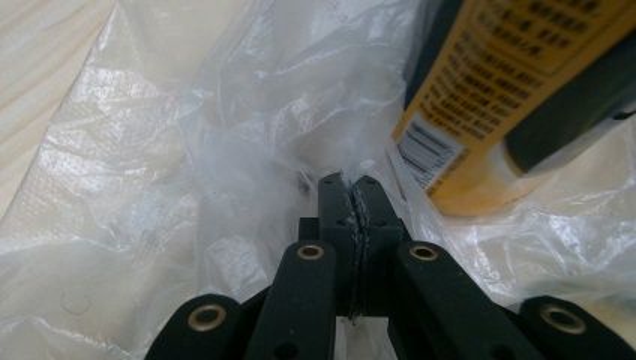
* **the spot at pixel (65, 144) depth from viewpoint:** 0.12 m
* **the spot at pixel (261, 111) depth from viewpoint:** 0.12 m
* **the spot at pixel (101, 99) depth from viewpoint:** 0.13 m
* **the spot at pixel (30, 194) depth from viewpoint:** 0.12 m
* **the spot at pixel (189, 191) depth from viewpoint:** 0.10 m
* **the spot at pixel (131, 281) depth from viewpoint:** 0.09 m
